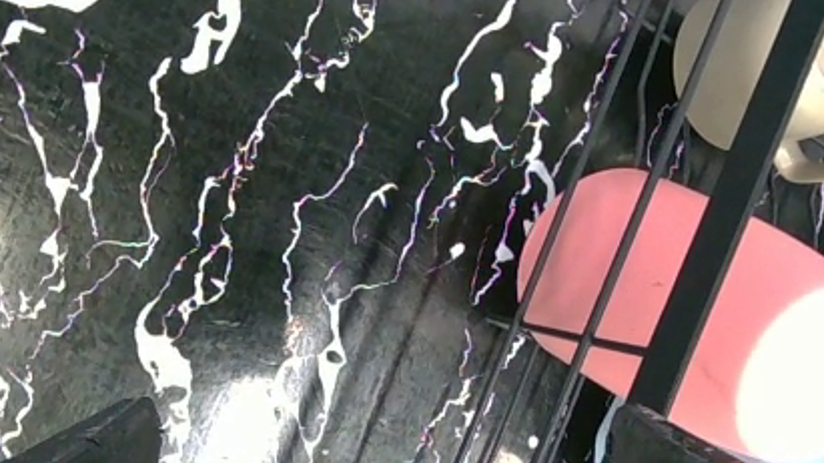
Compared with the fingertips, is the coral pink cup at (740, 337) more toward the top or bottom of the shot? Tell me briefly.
The coral pink cup at (740, 337) is closer to the top edge than the fingertips.
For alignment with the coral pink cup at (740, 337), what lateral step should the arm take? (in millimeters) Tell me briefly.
90 mm right, approximately.
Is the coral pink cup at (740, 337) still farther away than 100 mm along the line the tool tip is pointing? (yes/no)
No.
